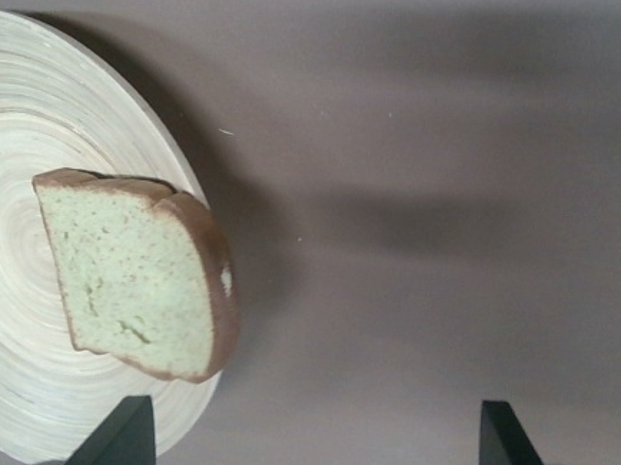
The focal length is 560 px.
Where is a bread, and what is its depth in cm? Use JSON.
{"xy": [140, 248], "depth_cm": 30.5}
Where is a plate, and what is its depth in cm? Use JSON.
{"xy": [6, 102], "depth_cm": 33.3}
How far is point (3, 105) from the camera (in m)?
0.34
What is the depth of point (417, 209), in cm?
31.6
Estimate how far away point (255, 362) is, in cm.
38.8
